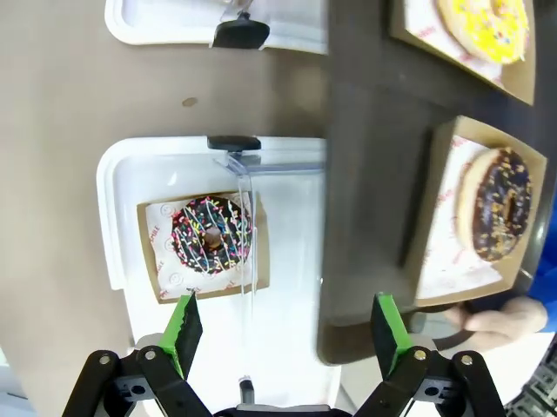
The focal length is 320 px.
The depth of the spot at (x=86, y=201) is 33.2cm.
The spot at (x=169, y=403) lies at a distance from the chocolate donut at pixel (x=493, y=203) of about 24.0cm.
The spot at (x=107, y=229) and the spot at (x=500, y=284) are 41.7cm apart.
